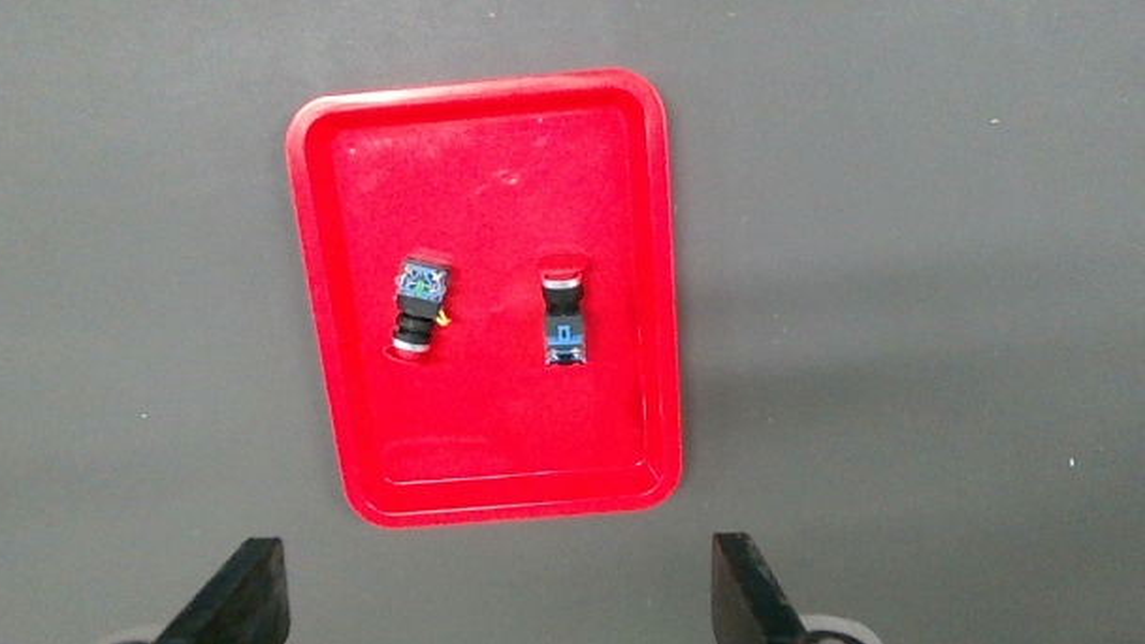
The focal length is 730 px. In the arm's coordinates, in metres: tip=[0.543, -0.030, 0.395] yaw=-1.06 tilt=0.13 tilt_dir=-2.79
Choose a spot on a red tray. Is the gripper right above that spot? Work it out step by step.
Red tray: pixel (486, 168)
Spot straight below the gripper: (543, 284)
Offset right in the image ≈ -0.040 m
Offset up in the image ≈ 0.083 m
Image right, in the arm's axes = (cos(yaw), sin(yaw)) = (cos(-1.06), sin(-1.06)) = (0.489, -0.872)
Image up, in the arm's axes = (-sin(yaw), cos(yaw)) = (0.872, 0.489)
Move = offset right * image right + offset up * image up = -0.040 * (0.489, -0.872) + 0.083 * (0.872, 0.489) = (0.053, 0.075) m
Target = tip + move = (0.543, -0.030) + (0.053, 0.075) = (0.596, 0.045) m
Length of the move = sqrt(0.053^2 + 0.075^2) = 0.092 m
Lined up (within 0.02 m)? 0.092 >= 0.02, so no
